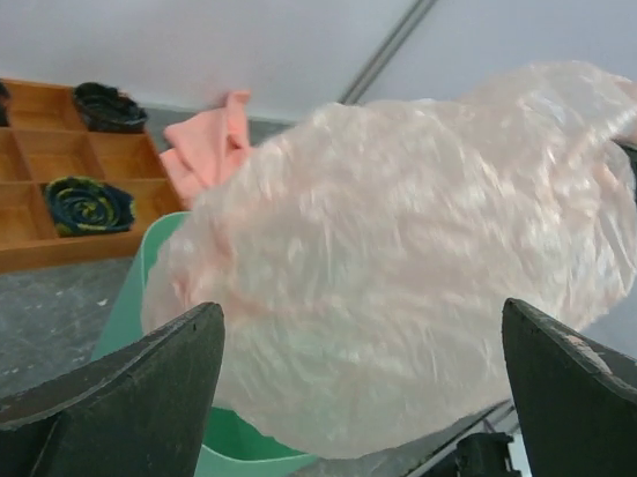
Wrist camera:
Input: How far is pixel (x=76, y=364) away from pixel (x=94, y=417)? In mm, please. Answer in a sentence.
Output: Pixel (x=94, y=417) lies at a distance from pixel (x=76, y=364) of about 533 millimeters.
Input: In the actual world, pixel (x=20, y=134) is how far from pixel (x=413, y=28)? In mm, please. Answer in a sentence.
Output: The segment joining pixel (x=20, y=134) and pixel (x=413, y=28) has a length of 728 millimeters.
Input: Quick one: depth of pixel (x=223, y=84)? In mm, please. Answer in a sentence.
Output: In this image, the depth of pixel (x=223, y=84) is roughly 946 millimeters.
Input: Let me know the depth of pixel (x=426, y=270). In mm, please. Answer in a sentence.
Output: Pixel (x=426, y=270) appears at a camera distance of 243 millimeters.
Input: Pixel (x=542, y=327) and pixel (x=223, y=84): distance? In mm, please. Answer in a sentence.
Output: Going straight from pixel (x=542, y=327) to pixel (x=223, y=84) covers 916 millimeters.
